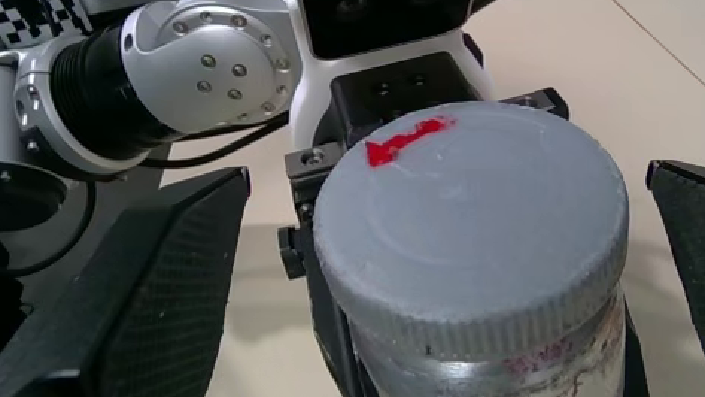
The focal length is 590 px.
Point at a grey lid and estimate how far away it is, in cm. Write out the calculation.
Position in the image: (471, 244)
Edge pixels: (315, 232), (626, 232)
Size in pixels = 626 - 315 = 311 px
Actual size ≈ 4.3 cm
Distance = focal length · actual size / size in pixels = 590 · 4.3 / 311 = 8.2 cm
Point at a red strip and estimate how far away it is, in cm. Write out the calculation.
Position in the image: (382, 154)
Edge pixels: (367, 156), (454, 123)
Size in pixels = √((454 - 367)² + (156 - 123)²) = 93 px
Actual size ≈ 1.5 cm
Distance = focal length · actual size / size in pixels = 590 · 1.5 / 93 = 9.5 cm
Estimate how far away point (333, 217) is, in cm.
8.6
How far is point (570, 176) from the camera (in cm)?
8.5
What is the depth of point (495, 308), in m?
0.070
